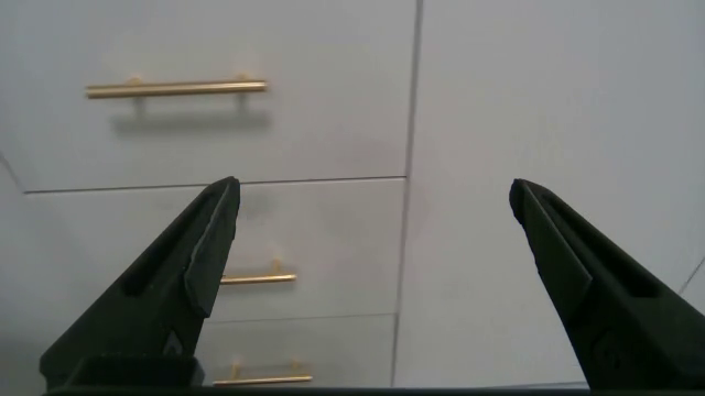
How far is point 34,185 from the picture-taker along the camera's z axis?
0.36 metres

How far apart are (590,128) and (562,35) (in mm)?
110

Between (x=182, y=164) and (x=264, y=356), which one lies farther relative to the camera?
(x=264, y=356)

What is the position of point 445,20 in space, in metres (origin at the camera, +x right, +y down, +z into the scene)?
(0.077, -0.146, 0.295)

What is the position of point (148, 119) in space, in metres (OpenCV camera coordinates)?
(-0.186, -0.071, 0.327)

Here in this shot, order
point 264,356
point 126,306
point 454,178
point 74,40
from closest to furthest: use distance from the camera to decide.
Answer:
point 126,306
point 74,40
point 454,178
point 264,356

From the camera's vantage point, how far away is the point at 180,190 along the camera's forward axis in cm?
37.5

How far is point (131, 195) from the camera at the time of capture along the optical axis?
0.37 m

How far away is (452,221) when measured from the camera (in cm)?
42.7

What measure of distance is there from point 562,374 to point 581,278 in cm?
78.6

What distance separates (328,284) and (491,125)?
28.0 cm

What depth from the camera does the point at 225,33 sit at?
0.29 m

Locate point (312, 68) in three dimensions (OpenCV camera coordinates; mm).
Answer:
(-34, -111, 310)

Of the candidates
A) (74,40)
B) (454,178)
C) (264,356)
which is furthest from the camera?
(264,356)

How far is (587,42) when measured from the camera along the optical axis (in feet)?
1.03

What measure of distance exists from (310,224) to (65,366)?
13.96 inches

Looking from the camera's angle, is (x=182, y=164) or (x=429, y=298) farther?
(x=429, y=298)

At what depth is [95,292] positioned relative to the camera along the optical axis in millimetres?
458

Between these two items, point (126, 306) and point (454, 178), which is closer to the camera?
point (126, 306)

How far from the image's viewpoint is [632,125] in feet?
1.21

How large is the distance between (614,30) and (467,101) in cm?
13.3

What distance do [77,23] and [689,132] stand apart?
0.58 m

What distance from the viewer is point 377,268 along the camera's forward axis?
0.47 metres
